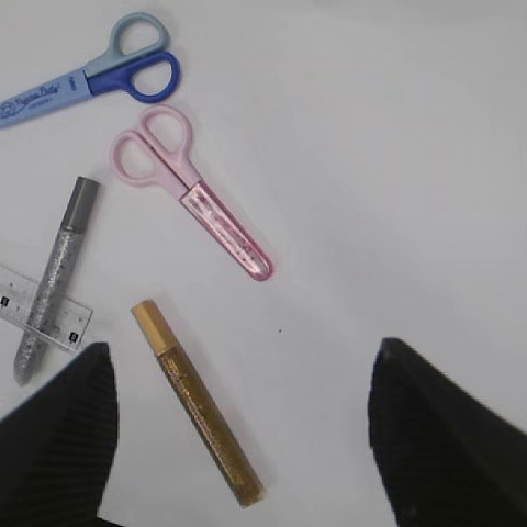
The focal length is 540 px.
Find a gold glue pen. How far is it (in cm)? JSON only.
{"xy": [200, 400], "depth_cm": 30.7}
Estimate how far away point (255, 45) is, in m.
0.317
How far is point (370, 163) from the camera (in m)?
0.306
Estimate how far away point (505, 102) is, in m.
0.297
